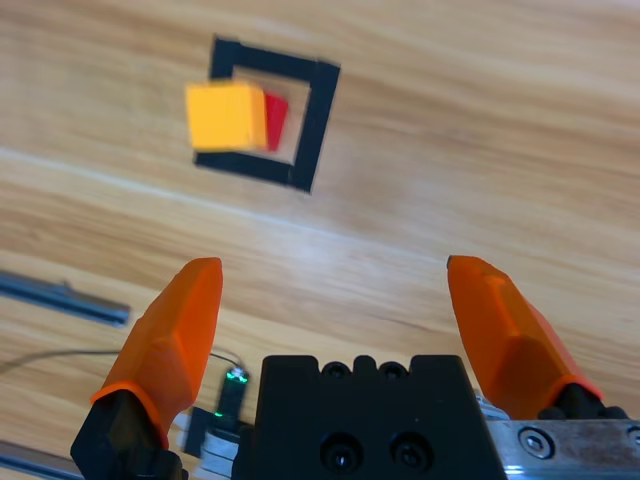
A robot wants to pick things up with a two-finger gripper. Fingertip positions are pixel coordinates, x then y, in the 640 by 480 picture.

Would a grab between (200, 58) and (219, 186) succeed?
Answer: Yes

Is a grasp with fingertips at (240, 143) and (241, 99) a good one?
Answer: No

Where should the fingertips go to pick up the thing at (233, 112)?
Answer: [[238, 75], [243, 166]]

